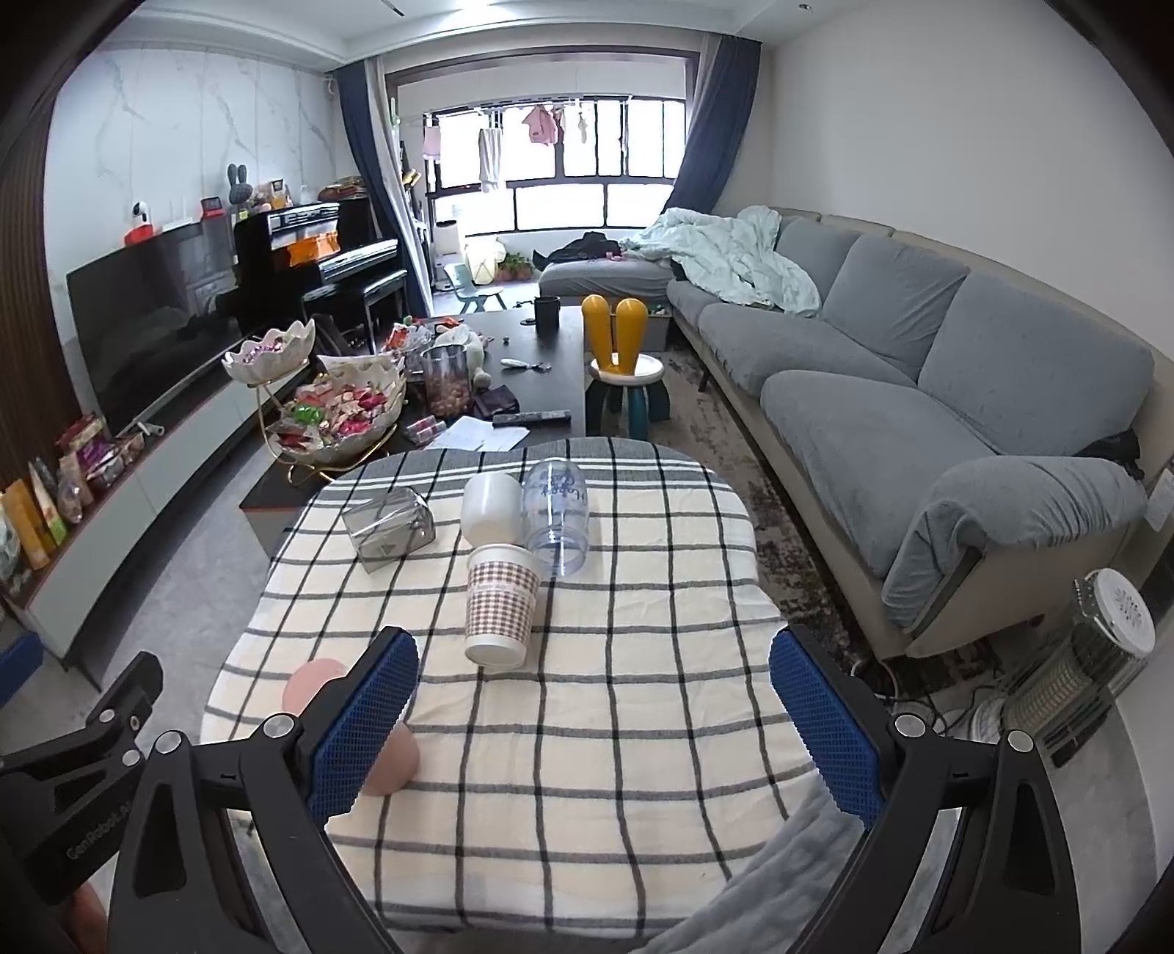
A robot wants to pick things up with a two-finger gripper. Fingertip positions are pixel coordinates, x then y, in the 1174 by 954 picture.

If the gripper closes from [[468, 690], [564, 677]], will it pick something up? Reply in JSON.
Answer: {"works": false, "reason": "misses"}

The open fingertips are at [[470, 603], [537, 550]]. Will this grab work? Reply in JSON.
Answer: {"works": false, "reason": "slips"}

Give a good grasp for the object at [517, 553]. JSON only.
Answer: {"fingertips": [[458, 611], [546, 609]]}

